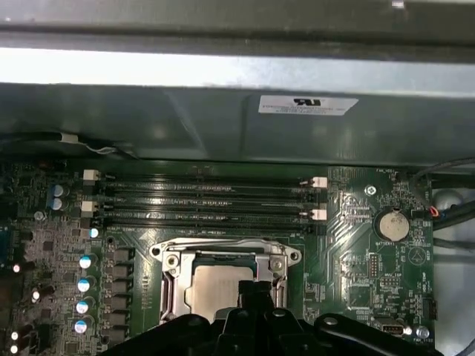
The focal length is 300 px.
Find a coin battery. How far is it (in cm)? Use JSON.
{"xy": [391, 225], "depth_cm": 19.6}
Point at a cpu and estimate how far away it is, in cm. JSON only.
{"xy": [214, 291], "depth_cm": 19.1}
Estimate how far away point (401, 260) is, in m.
0.200
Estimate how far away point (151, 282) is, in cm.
19.8
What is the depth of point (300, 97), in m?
0.090
